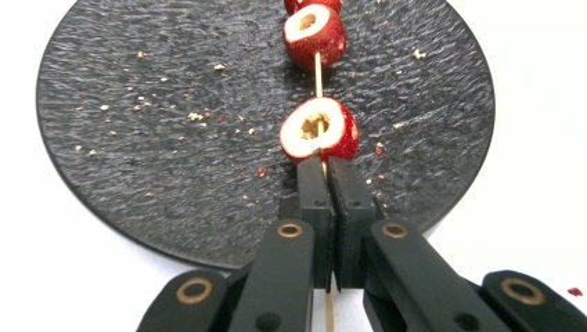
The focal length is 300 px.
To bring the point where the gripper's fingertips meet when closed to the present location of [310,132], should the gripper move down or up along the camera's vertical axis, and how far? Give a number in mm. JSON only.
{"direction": "up", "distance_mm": 20}

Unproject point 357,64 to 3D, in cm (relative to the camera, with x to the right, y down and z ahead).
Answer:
(3.4, -5.5, 16.1)

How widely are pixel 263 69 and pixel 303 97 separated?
2.7 cm

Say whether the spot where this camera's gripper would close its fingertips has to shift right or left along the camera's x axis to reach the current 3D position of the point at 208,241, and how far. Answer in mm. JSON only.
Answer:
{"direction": "left", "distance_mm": 39}

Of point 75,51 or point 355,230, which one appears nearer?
point 355,230

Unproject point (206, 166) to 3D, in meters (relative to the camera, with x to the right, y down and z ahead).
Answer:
(-0.036, 0.000, 0.124)

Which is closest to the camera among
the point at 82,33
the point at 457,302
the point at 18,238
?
the point at 457,302

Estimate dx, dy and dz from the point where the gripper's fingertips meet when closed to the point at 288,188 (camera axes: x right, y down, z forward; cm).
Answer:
(-1.2, 0.2, 0.6)

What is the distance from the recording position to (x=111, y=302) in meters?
0.110

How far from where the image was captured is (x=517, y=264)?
0.415ft

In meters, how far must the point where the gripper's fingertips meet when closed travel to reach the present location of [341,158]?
0.018

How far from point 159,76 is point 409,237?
5.25 inches

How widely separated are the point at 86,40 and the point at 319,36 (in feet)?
0.358

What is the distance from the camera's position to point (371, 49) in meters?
0.165

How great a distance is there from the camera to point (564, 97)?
174mm

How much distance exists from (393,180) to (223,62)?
0.103 metres

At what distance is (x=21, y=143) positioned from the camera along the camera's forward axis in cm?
13.8

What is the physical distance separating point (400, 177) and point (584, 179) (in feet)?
0.341

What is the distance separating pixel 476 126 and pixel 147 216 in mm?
140

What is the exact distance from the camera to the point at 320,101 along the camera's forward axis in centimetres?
10.9

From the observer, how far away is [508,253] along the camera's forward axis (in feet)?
0.422

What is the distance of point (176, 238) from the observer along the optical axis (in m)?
0.101

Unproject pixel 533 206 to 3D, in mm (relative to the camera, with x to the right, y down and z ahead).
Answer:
(113, 19, 140)

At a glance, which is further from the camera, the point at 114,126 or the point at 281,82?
the point at 281,82

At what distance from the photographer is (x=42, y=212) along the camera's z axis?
124 millimetres

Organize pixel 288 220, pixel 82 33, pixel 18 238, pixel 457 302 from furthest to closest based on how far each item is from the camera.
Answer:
1. pixel 82 33
2. pixel 18 238
3. pixel 288 220
4. pixel 457 302
